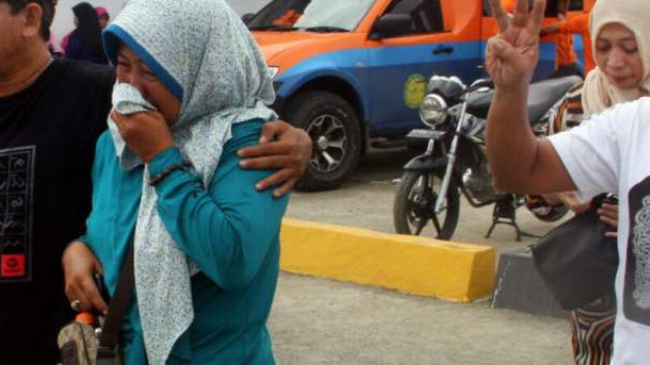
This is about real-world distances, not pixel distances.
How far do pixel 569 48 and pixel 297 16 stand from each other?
8.18ft

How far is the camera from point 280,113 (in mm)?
11351

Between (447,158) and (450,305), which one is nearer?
(450,305)

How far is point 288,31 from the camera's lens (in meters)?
12.2

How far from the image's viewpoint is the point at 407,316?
700 centimetres

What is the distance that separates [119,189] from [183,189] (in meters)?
0.29

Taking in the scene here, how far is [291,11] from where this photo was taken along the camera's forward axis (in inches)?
490

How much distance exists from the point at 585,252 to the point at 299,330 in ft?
11.9

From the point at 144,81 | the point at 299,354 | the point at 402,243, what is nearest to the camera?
the point at 144,81

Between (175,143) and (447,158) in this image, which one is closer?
(175,143)

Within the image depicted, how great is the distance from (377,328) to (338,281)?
1084 mm

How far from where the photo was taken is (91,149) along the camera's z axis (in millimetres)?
3181

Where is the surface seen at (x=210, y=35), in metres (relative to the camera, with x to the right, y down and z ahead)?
(-0.23, -0.30, 2.73)

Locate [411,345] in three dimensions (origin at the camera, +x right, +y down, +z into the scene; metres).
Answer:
(0.42, 0.79, 6.47)

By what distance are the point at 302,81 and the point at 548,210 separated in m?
2.91

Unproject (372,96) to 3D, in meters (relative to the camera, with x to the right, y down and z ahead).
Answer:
(0.42, -0.76, 11.88)

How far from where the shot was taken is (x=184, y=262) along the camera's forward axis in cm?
270

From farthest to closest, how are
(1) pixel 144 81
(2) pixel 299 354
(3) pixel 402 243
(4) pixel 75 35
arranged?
(4) pixel 75 35 → (3) pixel 402 243 → (2) pixel 299 354 → (1) pixel 144 81

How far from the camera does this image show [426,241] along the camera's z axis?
7.63 m

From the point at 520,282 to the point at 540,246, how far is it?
12.1 feet

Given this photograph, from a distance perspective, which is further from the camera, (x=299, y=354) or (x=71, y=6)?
(x=71, y=6)

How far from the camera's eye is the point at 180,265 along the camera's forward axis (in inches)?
106

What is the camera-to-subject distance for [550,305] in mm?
6894
